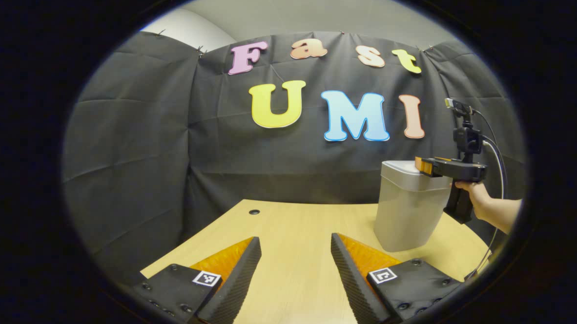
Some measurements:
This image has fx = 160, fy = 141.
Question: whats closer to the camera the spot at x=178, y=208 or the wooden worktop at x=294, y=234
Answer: The wooden worktop at x=294, y=234

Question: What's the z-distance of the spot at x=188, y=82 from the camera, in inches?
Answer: 33.1 in

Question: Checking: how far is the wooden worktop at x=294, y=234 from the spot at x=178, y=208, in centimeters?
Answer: 79.0 cm

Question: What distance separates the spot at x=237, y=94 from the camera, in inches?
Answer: 34.2 in

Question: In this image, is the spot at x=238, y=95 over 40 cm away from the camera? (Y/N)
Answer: Y

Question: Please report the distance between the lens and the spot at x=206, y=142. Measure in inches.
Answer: 35.9 in

